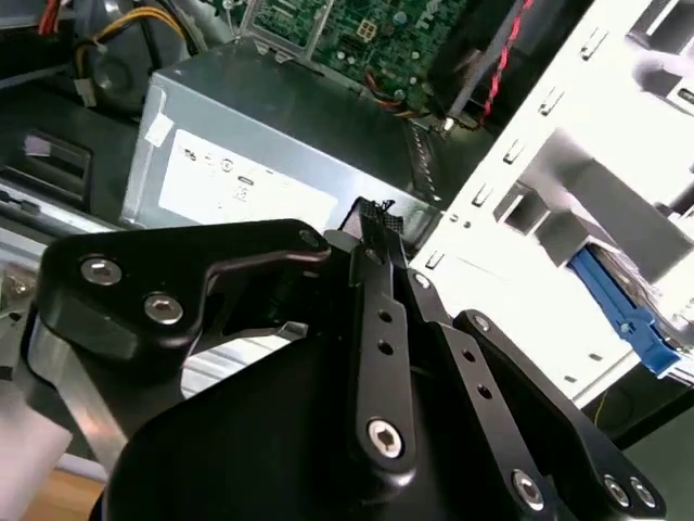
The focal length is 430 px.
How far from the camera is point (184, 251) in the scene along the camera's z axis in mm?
86

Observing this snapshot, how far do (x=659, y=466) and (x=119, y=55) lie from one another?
6.841ft

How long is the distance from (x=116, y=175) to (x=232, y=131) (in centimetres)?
12.9

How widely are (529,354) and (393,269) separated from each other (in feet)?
1.28

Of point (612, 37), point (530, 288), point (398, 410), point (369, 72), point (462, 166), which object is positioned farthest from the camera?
point (530, 288)

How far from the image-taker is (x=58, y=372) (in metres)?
0.07

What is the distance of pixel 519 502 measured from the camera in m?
0.06

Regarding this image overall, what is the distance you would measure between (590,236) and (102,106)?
1.281ft

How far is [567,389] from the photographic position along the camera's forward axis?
19.18 inches

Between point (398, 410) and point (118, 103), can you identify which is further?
point (118, 103)

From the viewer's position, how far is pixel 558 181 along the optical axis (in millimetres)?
349

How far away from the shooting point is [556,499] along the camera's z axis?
0.216ft

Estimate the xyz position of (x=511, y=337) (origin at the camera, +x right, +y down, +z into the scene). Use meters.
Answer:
(0.174, 0.082, 0.448)

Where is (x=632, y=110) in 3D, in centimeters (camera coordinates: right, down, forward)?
(21.3, -11.0, 31.5)

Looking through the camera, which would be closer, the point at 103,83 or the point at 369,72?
the point at 369,72

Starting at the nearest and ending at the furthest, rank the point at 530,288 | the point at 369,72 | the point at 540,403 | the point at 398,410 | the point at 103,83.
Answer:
1. the point at 398,410
2. the point at 540,403
3. the point at 369,72
4. the point at 103,83
5. the point at 530,288

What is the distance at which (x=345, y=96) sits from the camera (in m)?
0.29

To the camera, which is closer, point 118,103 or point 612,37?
point 612,37

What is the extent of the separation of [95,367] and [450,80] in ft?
0.74

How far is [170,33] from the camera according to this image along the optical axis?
1.004ft

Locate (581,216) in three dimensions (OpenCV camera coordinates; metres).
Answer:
(0.200, -0.035, 0.361)

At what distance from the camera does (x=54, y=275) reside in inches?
2.62

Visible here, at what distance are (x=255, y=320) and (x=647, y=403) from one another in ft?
6.22
